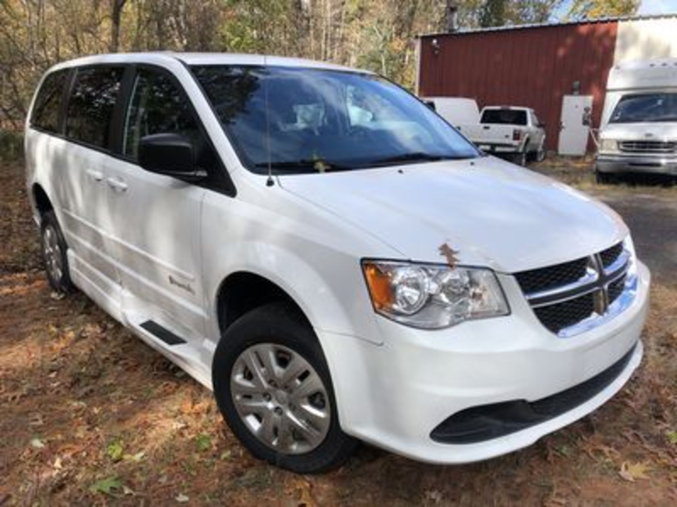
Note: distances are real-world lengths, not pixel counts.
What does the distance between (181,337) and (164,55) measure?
1600mm

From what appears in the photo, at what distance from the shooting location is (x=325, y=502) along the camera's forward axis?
281 cm

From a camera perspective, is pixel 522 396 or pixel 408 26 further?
pixel 408 26

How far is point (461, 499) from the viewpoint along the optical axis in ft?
9.29

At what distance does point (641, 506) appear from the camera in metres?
2.82

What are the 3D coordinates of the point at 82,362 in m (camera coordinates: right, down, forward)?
(-1.63, 0.70, 4.17)

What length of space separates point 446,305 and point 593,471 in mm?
1314

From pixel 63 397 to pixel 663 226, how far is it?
7642 millimetres

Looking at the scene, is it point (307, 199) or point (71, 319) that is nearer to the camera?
point (307, 199)

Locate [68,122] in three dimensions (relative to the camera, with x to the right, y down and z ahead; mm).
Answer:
(-1945, -942, 4727)

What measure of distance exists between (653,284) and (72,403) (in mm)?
4756

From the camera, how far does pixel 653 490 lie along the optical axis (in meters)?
2.92

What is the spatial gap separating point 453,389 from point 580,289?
0.72 meters

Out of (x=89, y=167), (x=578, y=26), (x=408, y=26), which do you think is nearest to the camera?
(x=89, y=167)

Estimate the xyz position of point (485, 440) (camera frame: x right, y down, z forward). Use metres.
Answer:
(0.55, 0.70, 2.46)

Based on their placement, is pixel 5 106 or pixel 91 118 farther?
pixel 5 106

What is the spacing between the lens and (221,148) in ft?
10.1

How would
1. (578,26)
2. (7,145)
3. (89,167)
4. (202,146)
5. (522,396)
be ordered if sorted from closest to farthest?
(522,396), (202,146), (89,167), (7,145), (578,26)

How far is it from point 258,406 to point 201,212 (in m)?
0.94

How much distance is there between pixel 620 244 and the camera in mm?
3049

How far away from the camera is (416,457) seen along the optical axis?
2410 mm

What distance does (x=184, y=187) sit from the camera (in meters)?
3.22

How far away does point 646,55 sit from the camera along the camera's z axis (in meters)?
20.6
